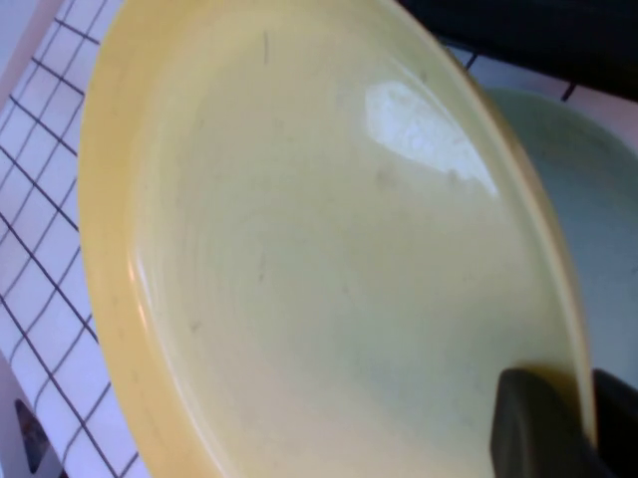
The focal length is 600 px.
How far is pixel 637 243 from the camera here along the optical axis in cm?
22.4

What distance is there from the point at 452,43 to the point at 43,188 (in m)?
0.368

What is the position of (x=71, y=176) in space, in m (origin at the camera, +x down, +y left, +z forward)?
(-0.056, 0.194, 0.491)

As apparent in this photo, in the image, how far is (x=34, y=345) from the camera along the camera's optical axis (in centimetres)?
46.4

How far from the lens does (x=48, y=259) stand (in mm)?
482

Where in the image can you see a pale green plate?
(598, 199)

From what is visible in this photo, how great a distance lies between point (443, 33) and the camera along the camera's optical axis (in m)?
0.299

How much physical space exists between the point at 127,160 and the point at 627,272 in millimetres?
188

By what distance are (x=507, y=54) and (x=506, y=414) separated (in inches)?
8.55

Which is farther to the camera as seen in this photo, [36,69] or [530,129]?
[36,69]

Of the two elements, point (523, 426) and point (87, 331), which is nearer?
point (523, 426)

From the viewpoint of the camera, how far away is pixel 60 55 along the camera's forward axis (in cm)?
55.1

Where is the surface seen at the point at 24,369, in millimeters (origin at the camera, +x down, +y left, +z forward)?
(95, 218, 463)

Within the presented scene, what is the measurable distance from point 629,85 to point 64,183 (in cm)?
41.4

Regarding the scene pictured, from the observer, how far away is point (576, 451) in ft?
0.273

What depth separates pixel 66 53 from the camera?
1.788ft

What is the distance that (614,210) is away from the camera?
0.231 meters

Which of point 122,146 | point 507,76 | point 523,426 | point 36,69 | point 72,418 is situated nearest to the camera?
point 523,426
